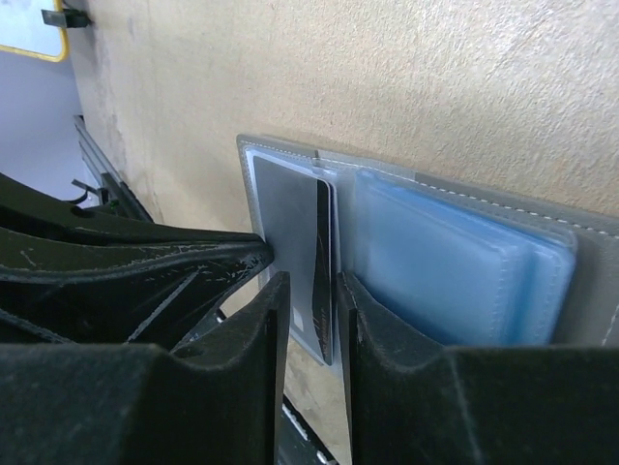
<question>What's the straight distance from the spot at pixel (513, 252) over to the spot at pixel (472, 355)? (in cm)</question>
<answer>6.6</answer>
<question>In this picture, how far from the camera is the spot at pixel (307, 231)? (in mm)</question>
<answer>158</answer>
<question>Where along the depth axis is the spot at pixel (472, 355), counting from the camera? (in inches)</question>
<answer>1.3</answer>
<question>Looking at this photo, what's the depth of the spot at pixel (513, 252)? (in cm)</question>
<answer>9.1</answer>
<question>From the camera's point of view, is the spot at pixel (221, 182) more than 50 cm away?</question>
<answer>No.</answer>
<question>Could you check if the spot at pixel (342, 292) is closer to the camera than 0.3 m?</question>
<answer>Yes.</answer>
